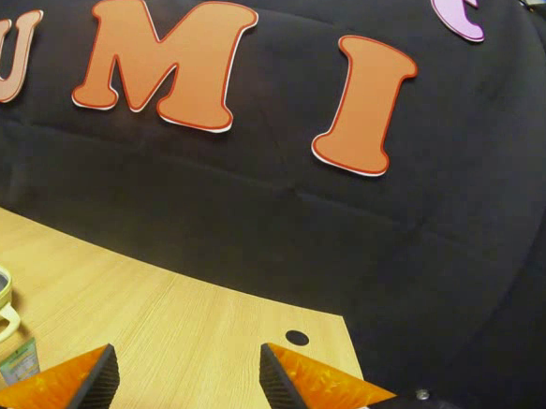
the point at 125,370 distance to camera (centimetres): 34.7
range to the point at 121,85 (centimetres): 52.4
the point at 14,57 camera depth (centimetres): 48.2
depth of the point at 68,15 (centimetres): 47.1
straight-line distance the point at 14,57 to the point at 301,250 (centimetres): 86.7
